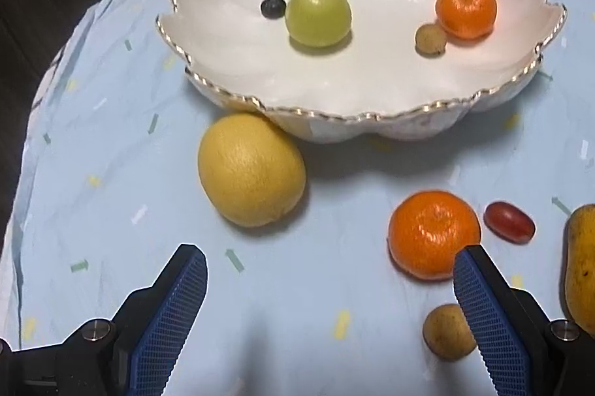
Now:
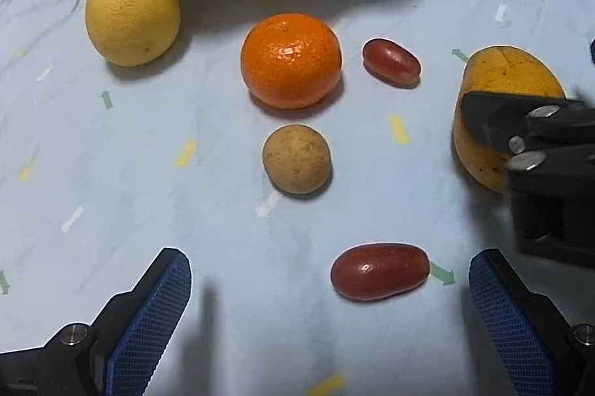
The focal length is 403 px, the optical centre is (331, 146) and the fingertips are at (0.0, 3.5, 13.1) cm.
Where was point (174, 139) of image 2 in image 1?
[327, 309]
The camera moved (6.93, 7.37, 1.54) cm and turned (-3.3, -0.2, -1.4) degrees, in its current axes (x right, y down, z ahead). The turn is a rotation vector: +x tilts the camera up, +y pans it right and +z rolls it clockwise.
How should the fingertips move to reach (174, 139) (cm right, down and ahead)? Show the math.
In image 1: (327, 309)
Lens distortion: small
Corrected for the turn = (327, 309) rotated by (3.3, 0.2, 1.4) degrees = (325, 282)
Parallax in x = 325 − 174 = 151 px
Pixels from centre = 325 − 331 = -6 px
Depth = (focal length × move right − pixels from centre × move ahead) / parallax = (403 × 6.93 − (-6) × 1.54) / 151 = (2792.79 − (-9.24)) / 151 = 2802.03 / 151 = 18.6 cm
Right of the camera ≈ -7.6 cm
Down from the camera ≈ -0.3 cm
From the fingertips = (right, down, depth) − fingertips = (-7.6, -0.3, 18.6) − (0.0, 3.5, 13.1) = (-7.6, -3.8, 5.5) cm
Between the fingers? no
